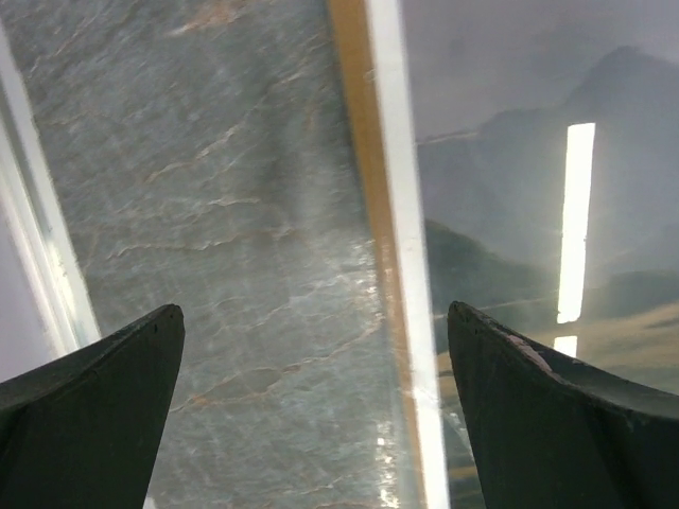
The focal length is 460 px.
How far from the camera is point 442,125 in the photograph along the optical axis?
200 mm

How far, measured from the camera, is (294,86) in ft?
0.667

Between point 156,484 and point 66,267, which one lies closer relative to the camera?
point 66,267

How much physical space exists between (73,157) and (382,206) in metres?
0.159

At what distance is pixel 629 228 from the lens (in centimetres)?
20.5

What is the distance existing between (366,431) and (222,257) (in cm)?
12.9

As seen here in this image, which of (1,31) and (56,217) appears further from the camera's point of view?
(56,217)

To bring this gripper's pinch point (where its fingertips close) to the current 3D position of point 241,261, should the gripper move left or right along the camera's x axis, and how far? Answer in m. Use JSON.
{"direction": "left", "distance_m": 0.042}

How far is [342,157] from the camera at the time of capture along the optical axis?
0.695ft

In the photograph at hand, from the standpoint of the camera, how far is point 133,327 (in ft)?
0.381

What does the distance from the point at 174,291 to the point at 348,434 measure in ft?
0.422

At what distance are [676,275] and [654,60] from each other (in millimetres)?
93

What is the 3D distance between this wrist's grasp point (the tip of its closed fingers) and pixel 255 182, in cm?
9.5

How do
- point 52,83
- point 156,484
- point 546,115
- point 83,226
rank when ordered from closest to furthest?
point 546,115
point 52,83
point 83,226
point 156,484

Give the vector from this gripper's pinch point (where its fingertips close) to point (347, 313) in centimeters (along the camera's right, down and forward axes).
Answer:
(1.3, 1.1, 8.9)

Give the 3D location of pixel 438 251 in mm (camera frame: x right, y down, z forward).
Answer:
(47, -1, 220)

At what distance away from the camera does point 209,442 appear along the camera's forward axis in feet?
0.927

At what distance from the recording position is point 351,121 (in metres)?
0.203

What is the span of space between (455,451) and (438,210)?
140 mm

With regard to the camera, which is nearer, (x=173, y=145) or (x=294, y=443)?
(x=173, y=145)

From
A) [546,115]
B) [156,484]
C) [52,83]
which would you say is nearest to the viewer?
[546,115]

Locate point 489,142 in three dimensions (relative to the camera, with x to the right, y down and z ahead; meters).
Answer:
(0.064, -0.048, 0.200)

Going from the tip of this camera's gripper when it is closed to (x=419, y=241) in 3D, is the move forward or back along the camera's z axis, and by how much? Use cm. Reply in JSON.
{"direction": "forward", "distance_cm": 7.0}

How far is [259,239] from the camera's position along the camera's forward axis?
9.07 inches

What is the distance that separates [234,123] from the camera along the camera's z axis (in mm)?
212

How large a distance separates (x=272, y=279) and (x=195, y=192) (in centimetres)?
5.8

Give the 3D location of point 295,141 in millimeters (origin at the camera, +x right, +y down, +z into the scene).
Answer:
(-21, -52, 212)
